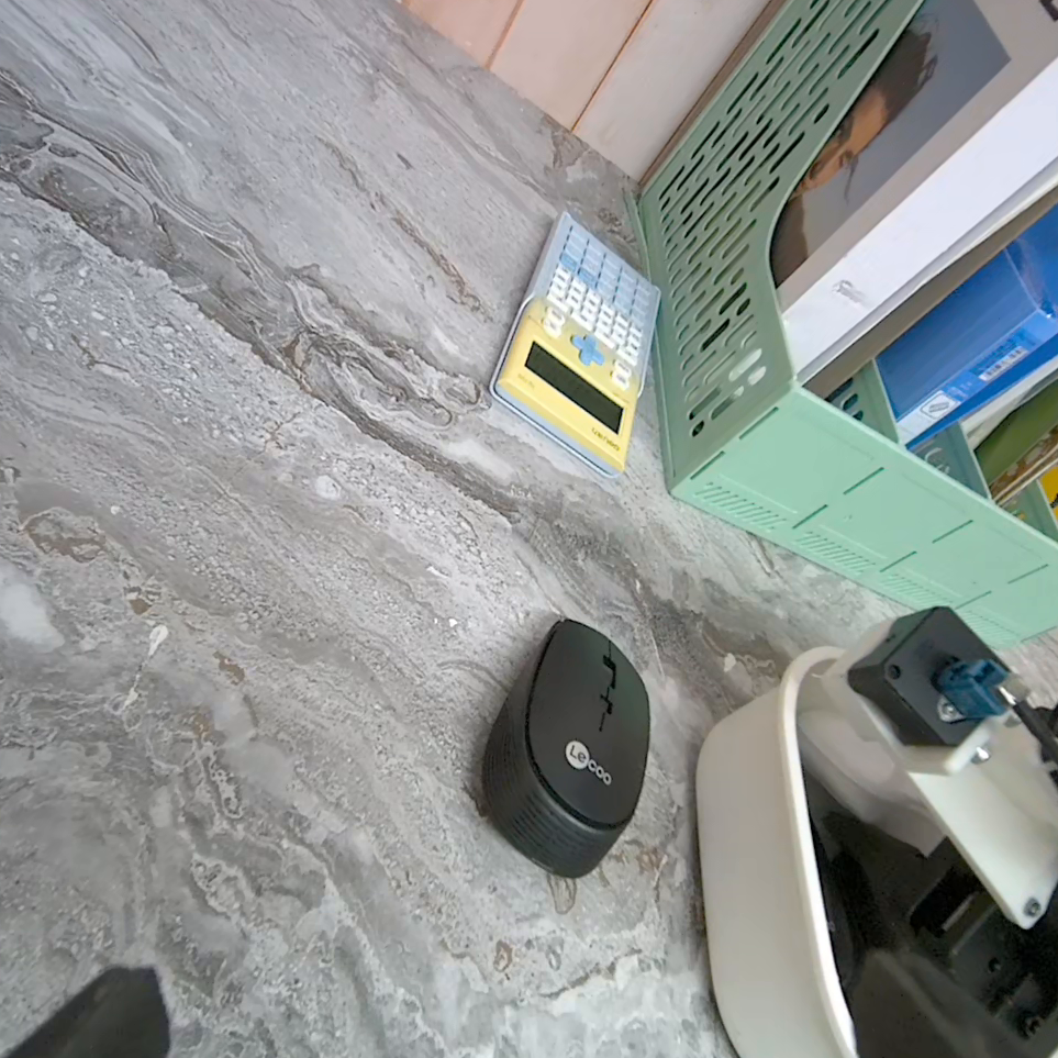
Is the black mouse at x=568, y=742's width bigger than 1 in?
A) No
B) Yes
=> B) Yes
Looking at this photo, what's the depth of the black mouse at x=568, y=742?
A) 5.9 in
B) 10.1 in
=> B) 10.1 in
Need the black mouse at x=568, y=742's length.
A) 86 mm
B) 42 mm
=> A) 86 mm
